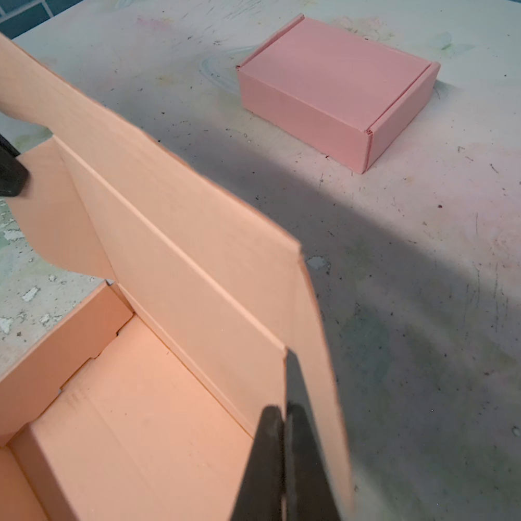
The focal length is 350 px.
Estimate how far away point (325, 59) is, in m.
0.327
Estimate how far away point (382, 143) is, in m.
0.300
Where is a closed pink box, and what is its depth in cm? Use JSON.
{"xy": [333, 91], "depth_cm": 30.2}
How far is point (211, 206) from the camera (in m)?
0.090
